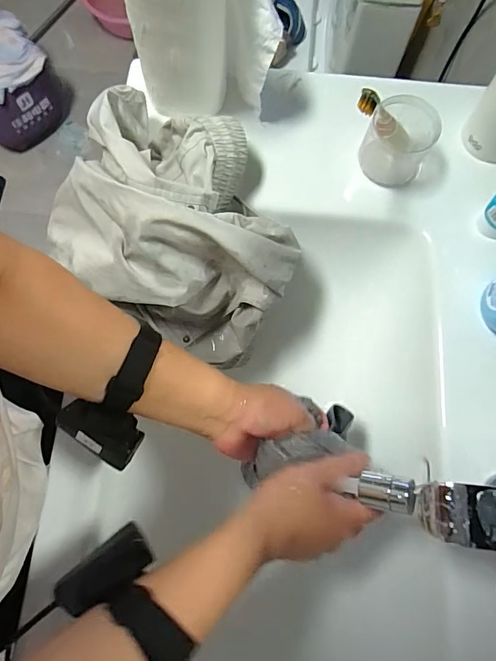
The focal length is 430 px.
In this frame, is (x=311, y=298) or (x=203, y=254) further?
(x=311, y=298)

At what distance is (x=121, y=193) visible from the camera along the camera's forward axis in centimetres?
38.6

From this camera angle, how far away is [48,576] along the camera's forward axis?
411 millimetres

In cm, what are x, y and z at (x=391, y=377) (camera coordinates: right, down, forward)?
(17.9, 5.5, 54.7)

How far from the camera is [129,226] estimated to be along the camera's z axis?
0.389 m

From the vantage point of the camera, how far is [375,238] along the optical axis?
51.9cm

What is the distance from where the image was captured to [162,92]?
496 mm

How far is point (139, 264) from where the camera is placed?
41.9 centimetres

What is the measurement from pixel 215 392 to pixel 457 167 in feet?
1.347

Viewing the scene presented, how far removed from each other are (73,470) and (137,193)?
0.906ft

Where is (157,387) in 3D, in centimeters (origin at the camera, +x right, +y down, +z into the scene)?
(-7.4, 4.3, 35.3)

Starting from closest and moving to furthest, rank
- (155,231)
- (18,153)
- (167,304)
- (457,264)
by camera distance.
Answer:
(155,231) → (167,304) → (457,264) → (18,153)

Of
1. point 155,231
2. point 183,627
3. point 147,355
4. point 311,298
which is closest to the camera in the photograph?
point 183,627

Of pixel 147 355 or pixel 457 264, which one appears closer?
pixel 147 355

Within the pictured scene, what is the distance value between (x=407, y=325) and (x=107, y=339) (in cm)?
36.9

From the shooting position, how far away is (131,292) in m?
0.424

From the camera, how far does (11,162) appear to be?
142.8 cm

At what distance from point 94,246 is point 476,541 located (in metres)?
0.415

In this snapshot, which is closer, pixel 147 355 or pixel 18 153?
pixel 147 355

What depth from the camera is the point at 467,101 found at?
530 millimetres

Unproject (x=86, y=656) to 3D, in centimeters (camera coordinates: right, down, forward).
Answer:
(-9.9, 19.7, 27.6)

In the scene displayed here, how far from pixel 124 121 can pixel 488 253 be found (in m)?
0.434

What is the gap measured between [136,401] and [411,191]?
15.84 inches
